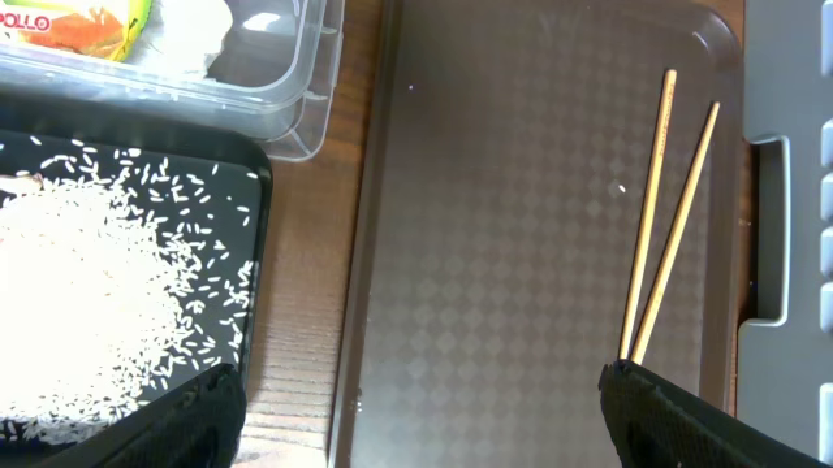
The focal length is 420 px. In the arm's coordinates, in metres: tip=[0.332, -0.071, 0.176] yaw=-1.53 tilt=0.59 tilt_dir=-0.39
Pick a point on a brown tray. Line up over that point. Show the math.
Brown tray: pixel (516, 104)
Where the gripper would land: (341, 308)
Error right in the image ≈ 0.123 m
Error up in the image ≈ 0.146 m
Image right, in the arm's axes = (cos(yaw), sin(yaw)) = (cos(-1.53), sin(-1.53)) = (0.041, -0.999)
Image up, in the arm's axes = (-sin(yaw), cos(yaw)) = (0.999, 0.041)
Move = error right × image right + error up × image up = 0.123 × (0.041, -0.999) + 0.146 × (0.999, 0.041) = (0.151, -0.117) m
Target = tip + move = (0.332, -0.071) + (0.151, -0.117) = (0.483, -0.188) m
Length of the move = √(0.151² + (-0.117)²) = 0.191 m
Lined up to begin with (within 0.02 m)? 0.191 ≥ 0.02, so no
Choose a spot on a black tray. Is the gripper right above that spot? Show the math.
Black tray: pixel (54, 121)
Where the gripper would land: (341, 308)
Error right in the image ≈ -0.158 m
Error up in the image ≈ 0.105 m
Image right, in the arm's axes = (cos(yaw), sin(yaw)) = (cos(-1.53), sin(-1.53)) = (0.041, -0.999)
Image up, in the arm's axes = (-sin(yaw), cos(yaw)) = (0.999, 0.041)
Move = error right × image right + error up × image up = -0.158 × (0.041, -0.999) + 0.105 × (0.999, 0.041) = (0.098, 0.162) m
Target = tip + move = (0.332, -0.071) + (0.098, 0.162) = (0.430, 0.091) m
Length of the move = √(0.098² + 0.162²) = 0.189 m
Lined up (within 0.02 m)? 0.189 ≥ 0.02, so no
